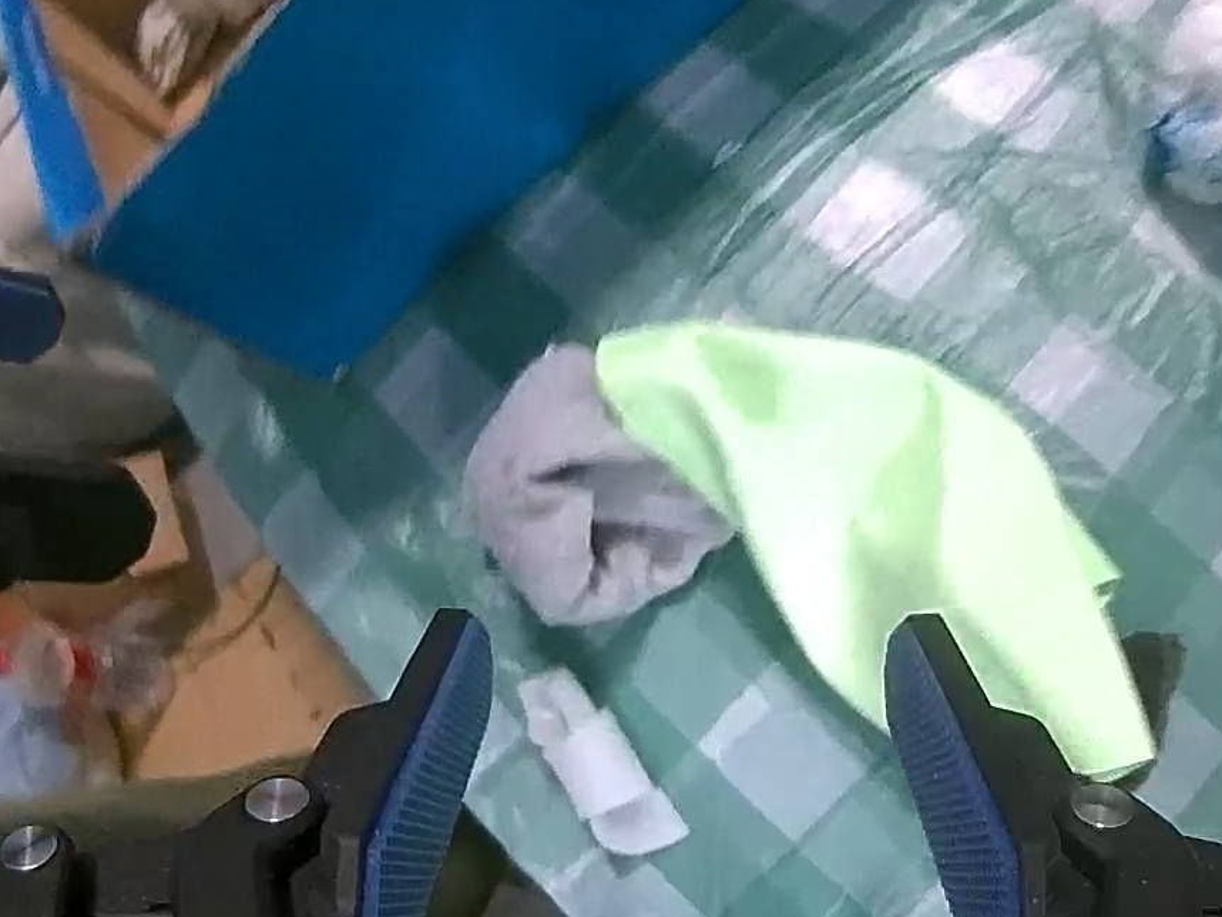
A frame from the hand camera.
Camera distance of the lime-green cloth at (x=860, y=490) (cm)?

Maybe 17.8 cm.

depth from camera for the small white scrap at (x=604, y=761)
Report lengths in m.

The small white scrap at (x=604, y=761) sits about 0.197 m away.

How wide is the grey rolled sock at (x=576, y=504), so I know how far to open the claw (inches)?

I'd put it at 1.6 in.

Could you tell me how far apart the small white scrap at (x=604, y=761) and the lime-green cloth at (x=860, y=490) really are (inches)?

About 3.5 in apart.

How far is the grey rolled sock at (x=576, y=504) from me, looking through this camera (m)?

I'd say 0.185 m.

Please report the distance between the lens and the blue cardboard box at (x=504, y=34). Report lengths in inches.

Depth: 7.9 in.

